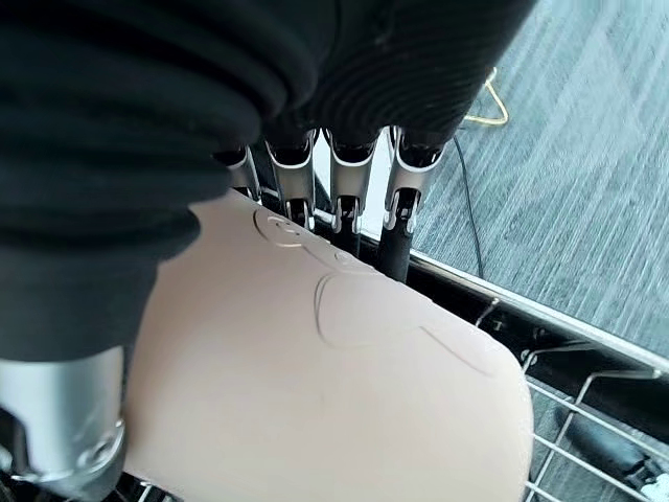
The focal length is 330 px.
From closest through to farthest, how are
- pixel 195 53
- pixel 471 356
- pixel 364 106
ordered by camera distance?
1. pixel 195 53
2. pixel 364 106
3. pixel 471 356

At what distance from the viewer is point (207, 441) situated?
0.256 ft

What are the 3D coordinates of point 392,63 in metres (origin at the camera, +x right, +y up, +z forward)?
(0.014, 0.038, 0.061)

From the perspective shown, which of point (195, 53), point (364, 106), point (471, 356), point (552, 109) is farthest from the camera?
point (552, 109)

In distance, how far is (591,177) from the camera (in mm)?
912

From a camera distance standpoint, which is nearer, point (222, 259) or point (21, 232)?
point (21, 232)

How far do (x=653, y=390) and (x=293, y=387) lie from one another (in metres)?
0.148

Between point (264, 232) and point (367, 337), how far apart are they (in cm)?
4.1

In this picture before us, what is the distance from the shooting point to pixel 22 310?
0.047 m

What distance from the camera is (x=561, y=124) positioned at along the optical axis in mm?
936

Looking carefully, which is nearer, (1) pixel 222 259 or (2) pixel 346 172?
(1) pixel 222 259

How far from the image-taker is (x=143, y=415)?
0.077 m

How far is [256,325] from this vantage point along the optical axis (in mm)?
84

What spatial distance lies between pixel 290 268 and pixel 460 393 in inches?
2.39

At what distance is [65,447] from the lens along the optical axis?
0.204 feet

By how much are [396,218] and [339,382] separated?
0.074 meters

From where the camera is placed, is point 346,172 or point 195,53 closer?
point 195,53

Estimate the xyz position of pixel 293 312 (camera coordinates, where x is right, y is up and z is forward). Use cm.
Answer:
(-0.7, -1.2, 8.7)

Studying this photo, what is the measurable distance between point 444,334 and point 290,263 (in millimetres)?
52

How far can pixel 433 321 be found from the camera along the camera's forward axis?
10.1 cm

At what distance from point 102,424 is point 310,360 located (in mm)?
46

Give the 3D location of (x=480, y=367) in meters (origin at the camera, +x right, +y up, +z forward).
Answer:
(0.049, -0.030, 0.100)

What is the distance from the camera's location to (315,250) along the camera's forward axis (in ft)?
0.318
